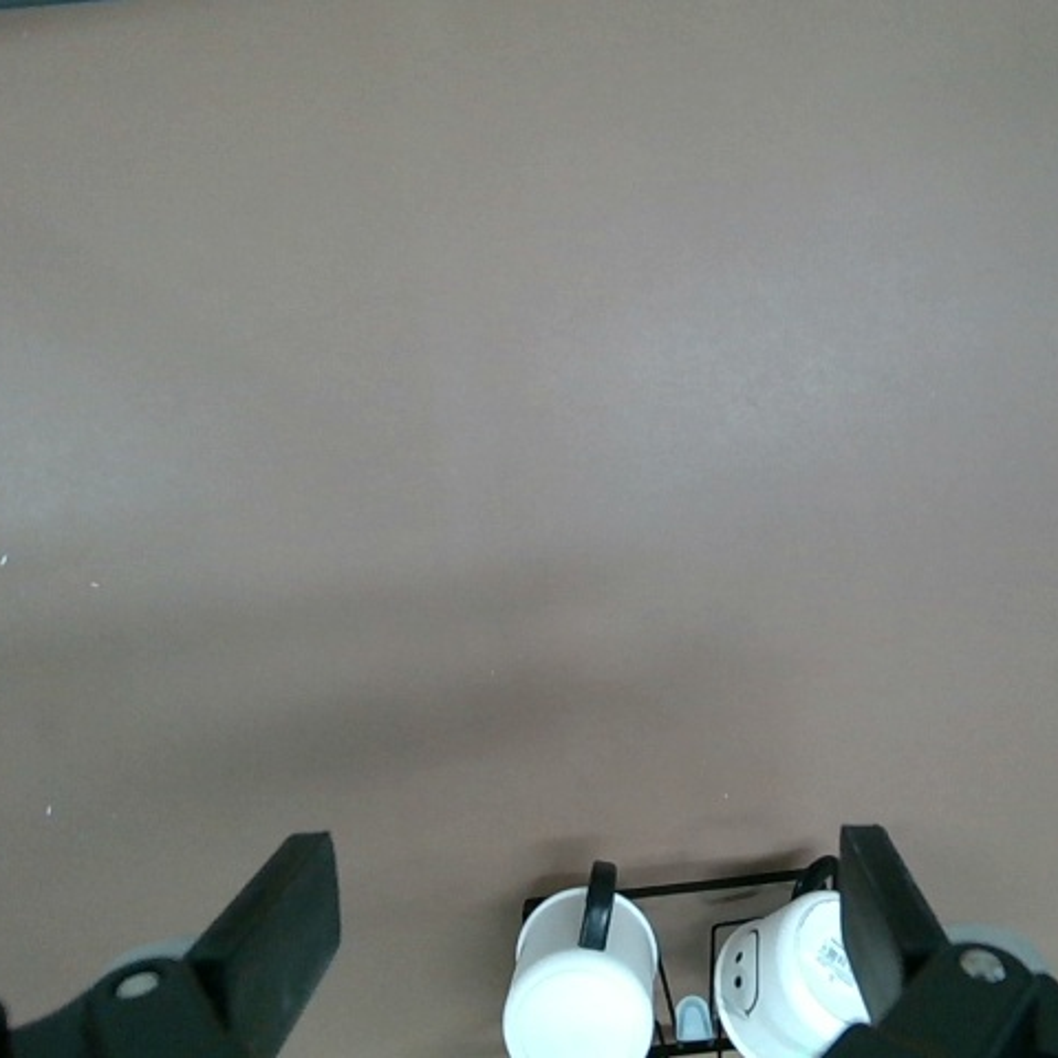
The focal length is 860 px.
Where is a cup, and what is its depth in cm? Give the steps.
Location: (585, 953)
Edge pixels: (516, 959), (657, 959)
Apparent size = 657 - 516 = 141 px
Physical size ≈ 8.6 cm
Distance from the camera = focal length · physical size / apparent size = 860 · 8.6 / 141 = 52.5 cm
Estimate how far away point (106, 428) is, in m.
0.596
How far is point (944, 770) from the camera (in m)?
0.633
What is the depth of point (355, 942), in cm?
63.1
